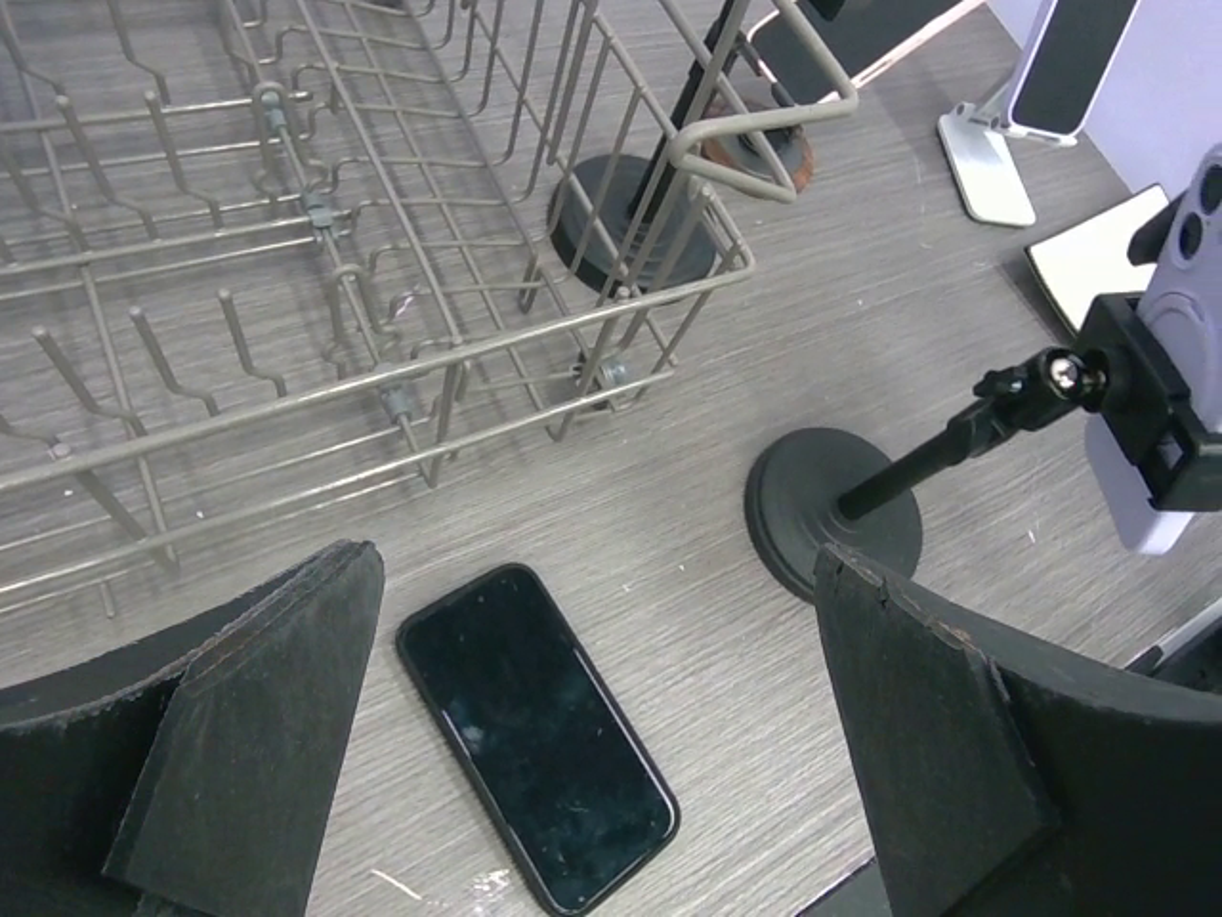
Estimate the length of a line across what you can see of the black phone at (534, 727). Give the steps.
Physical size ≈ 14.8 cm
Endpoints: (455, 593), (624, 879)
Size in pixels = √((624 - 455)² + (879 - 593)²) = 332 px
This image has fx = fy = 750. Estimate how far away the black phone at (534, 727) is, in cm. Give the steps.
Depth = focal length · physical size / size in pixels = 750 · 14.8 / 332 = 33.4 cm
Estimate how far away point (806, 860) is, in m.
0.36
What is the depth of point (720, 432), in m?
0.45
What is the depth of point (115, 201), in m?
0.38
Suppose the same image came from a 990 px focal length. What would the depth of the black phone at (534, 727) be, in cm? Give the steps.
Depth = focal length · physical size / size in pixels = 990 · 14.8 / 332 = 44.1 cm
